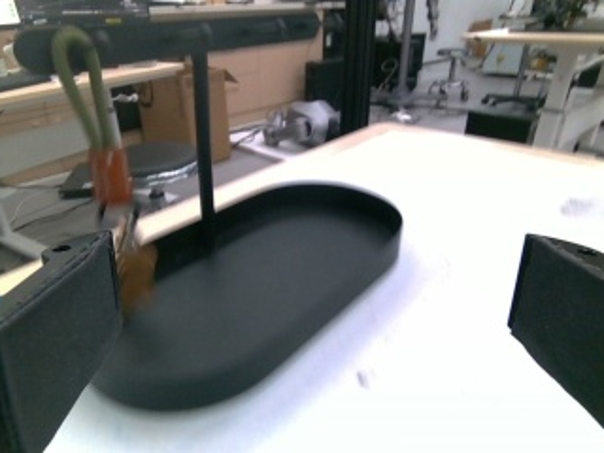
Q: So how far away from us is the tray at (280,284) in this picture (inches)? Answer in JSON.
A: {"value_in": 13.1}
Q: Assess if point (248,138) is at a larger distance from the camera than point (538,138). Answer in JSON.
A: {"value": true}
Q: Could you tell me how far apart point (176,268) and the tray at (280,284) really are (inches)? Answer in JSON.
A: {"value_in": 3.6}
